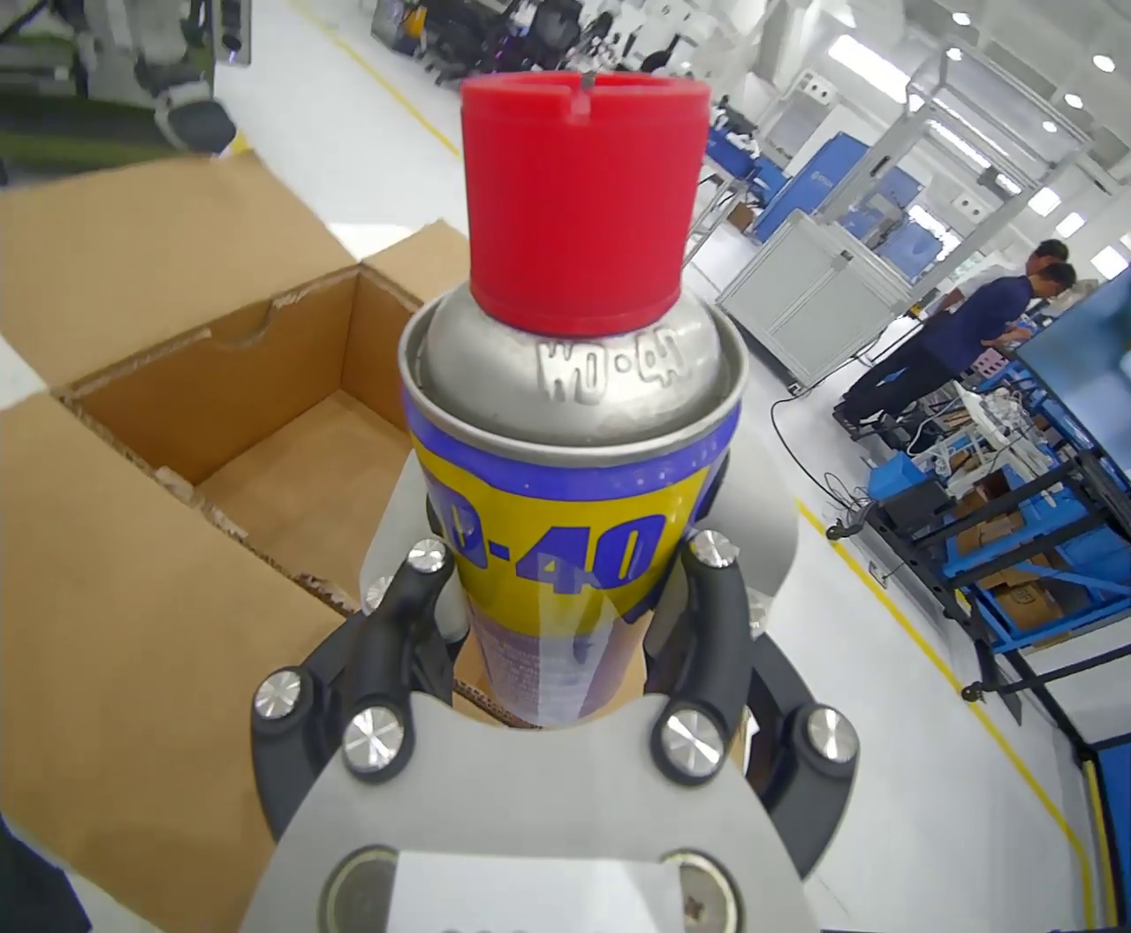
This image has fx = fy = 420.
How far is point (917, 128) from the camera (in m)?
2.411
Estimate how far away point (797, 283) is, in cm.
282.8
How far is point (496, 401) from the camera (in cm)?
6.5
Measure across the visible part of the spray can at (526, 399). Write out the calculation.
Physical span: about 5.9 cm
Edge pixels: (406, 417), (746, 369)
Span in pixels = sqrt((746 - 406)^2 + (417 - 369)^2) = 343 px
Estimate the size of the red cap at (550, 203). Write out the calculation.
Physical span: about 3.2 cm
Edge pixels: (467, 202), (693, 206)
Span in pixels = sqrt((693 - 467)^2 + (206 - 202)^2) = 226 px
